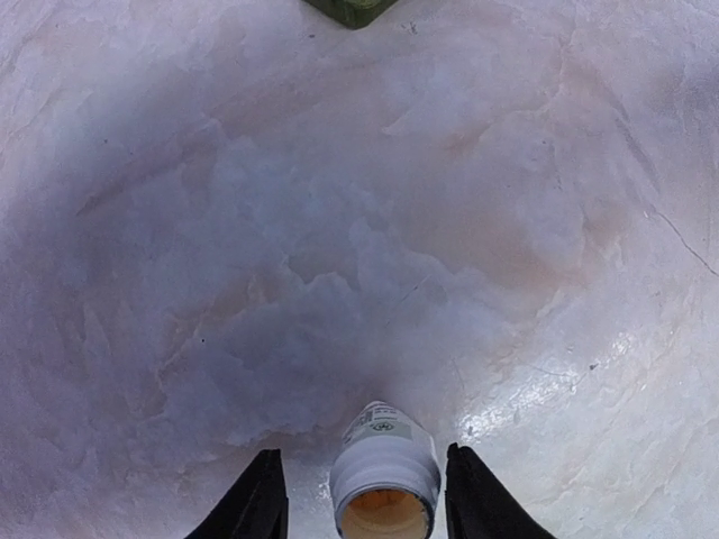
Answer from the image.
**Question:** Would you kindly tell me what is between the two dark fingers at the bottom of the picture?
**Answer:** It is a white bottle or similar container with a round, orange-brown end facing the camera.

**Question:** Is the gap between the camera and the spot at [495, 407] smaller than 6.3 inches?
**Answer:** Yes

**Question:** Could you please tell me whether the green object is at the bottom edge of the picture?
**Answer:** No, it's at the top edge.

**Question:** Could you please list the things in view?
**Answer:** I can see a white bottle-like container, two black gripper fingers, part of a dark green object and a pale marbled surface.

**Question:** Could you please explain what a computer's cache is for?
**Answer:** A cache keeps recently or frequently used data close at hand so that it can be fetched more quickly.

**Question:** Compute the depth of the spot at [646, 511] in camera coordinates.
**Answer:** About 4.6 inches

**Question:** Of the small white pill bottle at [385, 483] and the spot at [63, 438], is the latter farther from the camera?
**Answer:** Yes

